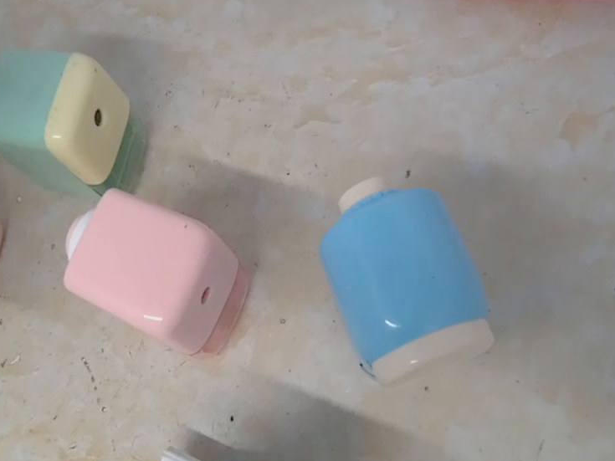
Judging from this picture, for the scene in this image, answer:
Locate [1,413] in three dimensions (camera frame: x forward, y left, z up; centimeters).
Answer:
(31.3, 18.6, -10.4)

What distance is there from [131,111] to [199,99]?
0.046 meters

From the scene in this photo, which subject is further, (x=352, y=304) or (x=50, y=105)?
(x=50, y=105)

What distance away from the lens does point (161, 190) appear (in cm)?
34.4

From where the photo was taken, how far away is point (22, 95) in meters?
0.286

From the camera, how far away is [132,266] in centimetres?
24.8

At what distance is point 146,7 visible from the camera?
0.391 m

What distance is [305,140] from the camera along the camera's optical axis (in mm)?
341

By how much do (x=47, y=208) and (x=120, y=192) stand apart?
122 mm

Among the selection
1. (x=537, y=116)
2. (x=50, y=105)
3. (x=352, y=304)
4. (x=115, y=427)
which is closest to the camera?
(x=352, y=304)

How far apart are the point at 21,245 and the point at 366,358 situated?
243 millimetres

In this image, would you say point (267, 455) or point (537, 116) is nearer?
point (267, 455)

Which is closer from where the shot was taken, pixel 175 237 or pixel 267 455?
pixel 175 237

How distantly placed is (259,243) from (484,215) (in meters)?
0.121

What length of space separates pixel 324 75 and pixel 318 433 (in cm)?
19.6

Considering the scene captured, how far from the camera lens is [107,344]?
31.8 cm

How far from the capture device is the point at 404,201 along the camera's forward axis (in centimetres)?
24.0

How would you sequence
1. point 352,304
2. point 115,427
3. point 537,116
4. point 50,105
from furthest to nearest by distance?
point 537,116 > point 115,427 > point 50,105 > point 352,304

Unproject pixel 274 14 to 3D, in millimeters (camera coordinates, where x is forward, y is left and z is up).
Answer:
(373, 24, 129)

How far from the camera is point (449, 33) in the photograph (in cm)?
35.0

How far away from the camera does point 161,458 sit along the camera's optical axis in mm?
273

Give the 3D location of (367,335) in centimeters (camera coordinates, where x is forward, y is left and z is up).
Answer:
(22.9, -2.2, -4.0)

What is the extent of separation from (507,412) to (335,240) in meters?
0.120
